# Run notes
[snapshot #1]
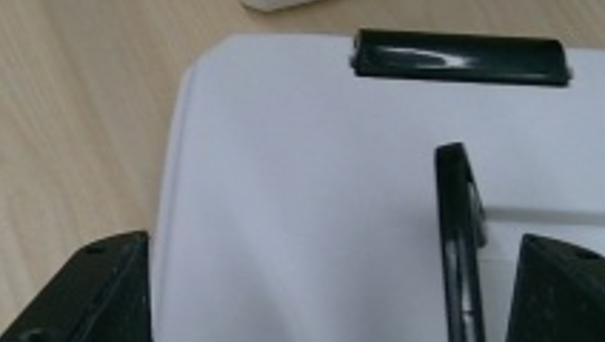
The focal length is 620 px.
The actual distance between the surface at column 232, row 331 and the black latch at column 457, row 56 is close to 0.113 m.
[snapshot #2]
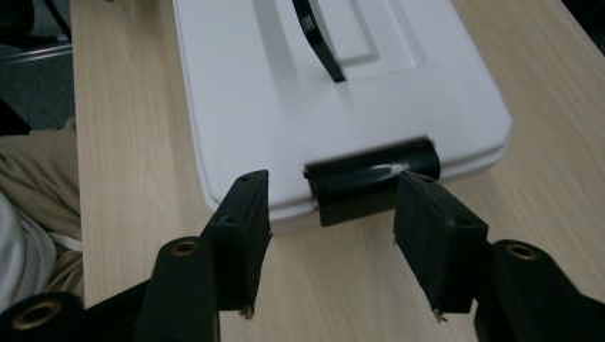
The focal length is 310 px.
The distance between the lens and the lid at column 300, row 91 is 0.177 m.
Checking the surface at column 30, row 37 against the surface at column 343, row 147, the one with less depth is the surface at column 343, row 147.
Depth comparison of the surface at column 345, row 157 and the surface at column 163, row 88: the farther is the surface at column 163, row 88.
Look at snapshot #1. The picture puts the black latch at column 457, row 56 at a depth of 0.203 m.
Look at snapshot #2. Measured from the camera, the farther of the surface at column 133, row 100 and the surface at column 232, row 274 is the surface at column 133, row 100.
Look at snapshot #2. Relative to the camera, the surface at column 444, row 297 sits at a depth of 0.075 m.
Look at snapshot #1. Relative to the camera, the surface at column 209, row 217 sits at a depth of 0.172 m.
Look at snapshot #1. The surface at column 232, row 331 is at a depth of 0.158 m.
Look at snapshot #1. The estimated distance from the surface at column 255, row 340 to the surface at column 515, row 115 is 0.106 m.
